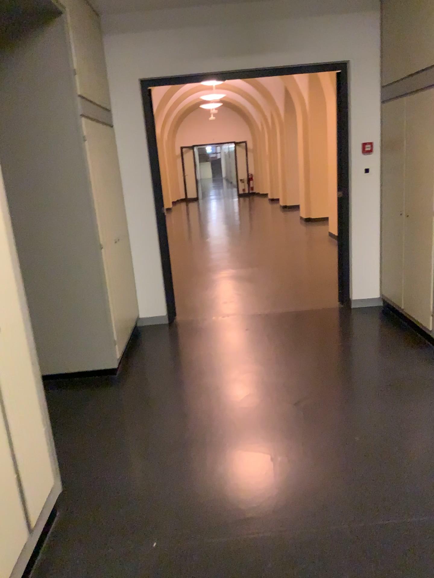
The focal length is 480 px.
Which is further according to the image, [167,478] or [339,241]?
[339,241]

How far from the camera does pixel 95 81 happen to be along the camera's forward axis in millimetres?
3656

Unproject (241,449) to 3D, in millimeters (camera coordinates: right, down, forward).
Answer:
(136, 879, 2539)

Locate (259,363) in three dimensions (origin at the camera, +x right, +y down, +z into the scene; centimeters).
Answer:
(33, 60, 358)

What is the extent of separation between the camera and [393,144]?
395 centimetres

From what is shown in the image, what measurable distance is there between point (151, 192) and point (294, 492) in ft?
9.97

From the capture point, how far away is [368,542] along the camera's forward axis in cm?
187

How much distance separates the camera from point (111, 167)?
414 centimetres

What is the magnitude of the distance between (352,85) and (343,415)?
2905mm

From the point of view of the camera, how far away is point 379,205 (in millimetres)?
4191

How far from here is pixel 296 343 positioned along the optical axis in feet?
12.8

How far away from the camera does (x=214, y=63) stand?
162 inches

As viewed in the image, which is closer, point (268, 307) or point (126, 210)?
point (126, 210)

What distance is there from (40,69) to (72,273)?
132 centimetres

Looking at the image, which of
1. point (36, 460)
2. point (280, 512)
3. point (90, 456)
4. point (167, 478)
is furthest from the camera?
point (90, 456)

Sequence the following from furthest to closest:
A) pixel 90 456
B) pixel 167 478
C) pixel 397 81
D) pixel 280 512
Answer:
pixel 397 81 > pixel 90 456 > pixel 167 478 > pixel 280 512

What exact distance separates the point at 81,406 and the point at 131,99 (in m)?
2.63

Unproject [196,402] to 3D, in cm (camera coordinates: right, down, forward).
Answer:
(-12, 76, 308)

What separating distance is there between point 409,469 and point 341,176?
9.46ft

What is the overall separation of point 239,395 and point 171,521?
115 cm

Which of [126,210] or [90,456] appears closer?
[90,456]

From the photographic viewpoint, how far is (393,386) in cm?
307

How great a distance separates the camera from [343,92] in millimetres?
4238
